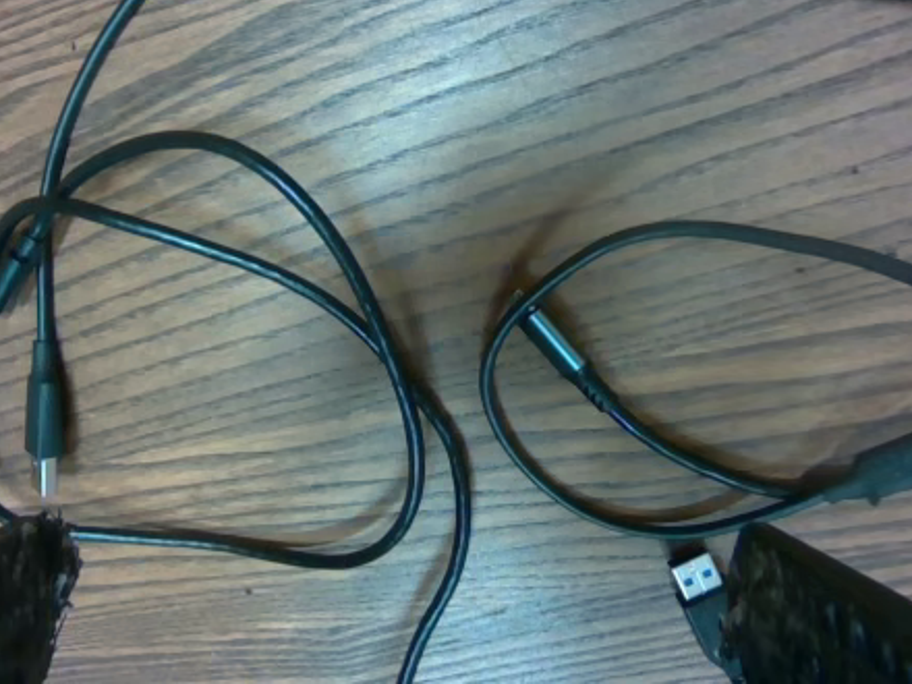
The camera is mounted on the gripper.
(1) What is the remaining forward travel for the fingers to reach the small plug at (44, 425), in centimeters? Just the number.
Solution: 10.3
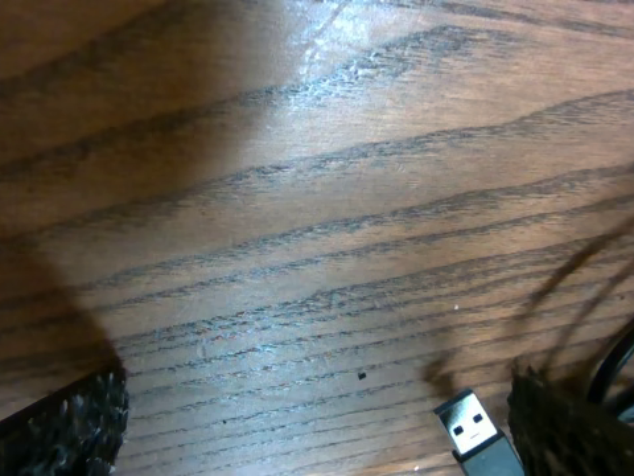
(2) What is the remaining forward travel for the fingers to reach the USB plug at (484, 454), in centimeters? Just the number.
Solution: 1.7
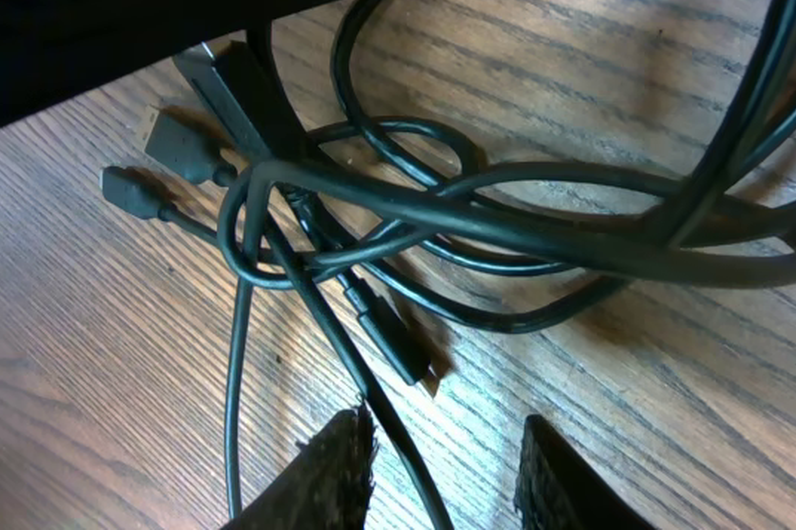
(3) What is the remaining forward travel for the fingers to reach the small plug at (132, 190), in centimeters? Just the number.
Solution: 7.9
